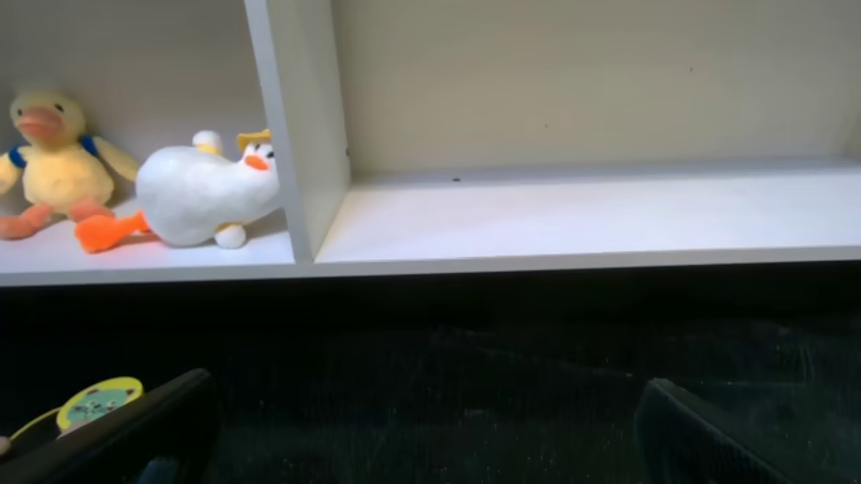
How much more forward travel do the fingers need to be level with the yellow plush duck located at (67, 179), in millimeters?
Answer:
286 millimeters
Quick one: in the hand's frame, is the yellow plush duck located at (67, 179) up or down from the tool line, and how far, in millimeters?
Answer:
56 millimeters down
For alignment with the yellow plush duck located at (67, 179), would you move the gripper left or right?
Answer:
left
